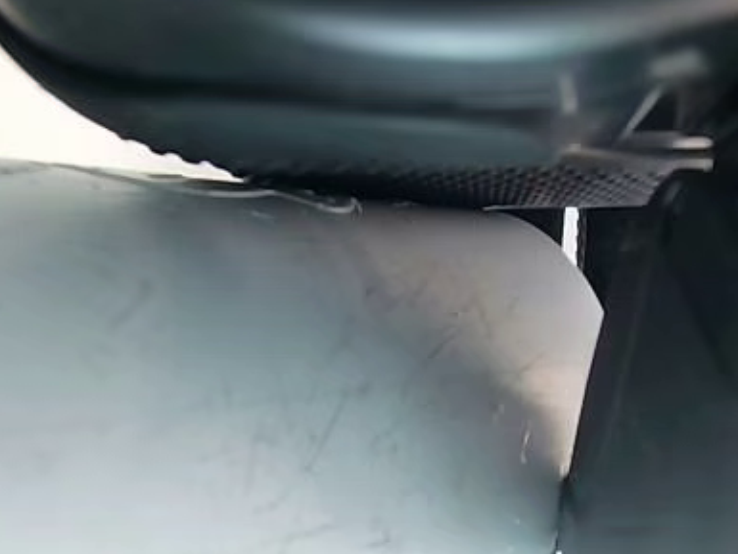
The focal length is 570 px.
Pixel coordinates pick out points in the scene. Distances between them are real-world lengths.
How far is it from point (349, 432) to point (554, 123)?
0.127 feet

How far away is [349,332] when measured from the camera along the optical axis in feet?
0.227

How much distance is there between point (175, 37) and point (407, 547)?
0.181ft

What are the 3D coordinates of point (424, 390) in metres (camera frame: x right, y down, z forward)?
(0.007, 0.014, 0.069)

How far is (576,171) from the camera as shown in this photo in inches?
2.53

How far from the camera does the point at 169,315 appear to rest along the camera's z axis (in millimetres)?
64

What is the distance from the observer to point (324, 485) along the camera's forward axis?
0.203 ft

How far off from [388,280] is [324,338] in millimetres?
12

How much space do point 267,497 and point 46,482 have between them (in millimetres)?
19

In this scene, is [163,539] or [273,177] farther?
[273,177]

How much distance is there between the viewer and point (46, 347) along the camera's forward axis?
59 millimetres

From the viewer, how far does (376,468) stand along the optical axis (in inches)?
2.53

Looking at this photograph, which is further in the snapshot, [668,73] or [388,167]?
[388,167]

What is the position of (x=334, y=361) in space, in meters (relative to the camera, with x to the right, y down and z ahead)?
(-0.004, 0.010, 0.067)

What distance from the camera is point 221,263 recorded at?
0.068m

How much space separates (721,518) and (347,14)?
0.177ft

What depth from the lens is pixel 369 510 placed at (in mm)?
63

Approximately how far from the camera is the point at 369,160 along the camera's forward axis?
2.68 inches

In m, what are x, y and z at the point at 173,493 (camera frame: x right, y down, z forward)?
(-0.019, 0.021, 0.057)

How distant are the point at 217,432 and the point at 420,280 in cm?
3.1
